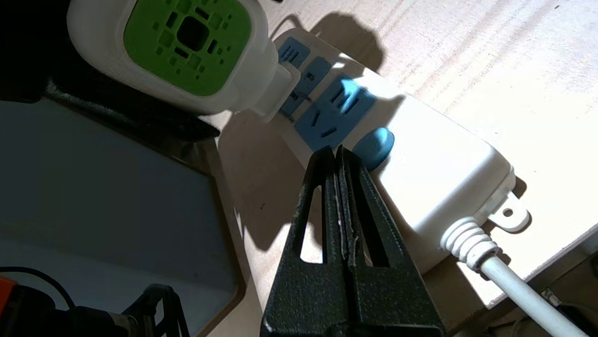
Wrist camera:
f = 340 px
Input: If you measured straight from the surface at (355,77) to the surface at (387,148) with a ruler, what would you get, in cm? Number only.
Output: 4.6
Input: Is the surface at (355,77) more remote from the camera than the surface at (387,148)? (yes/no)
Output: Yes
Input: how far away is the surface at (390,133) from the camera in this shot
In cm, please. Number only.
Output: 12.9
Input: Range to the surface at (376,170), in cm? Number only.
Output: 13.0
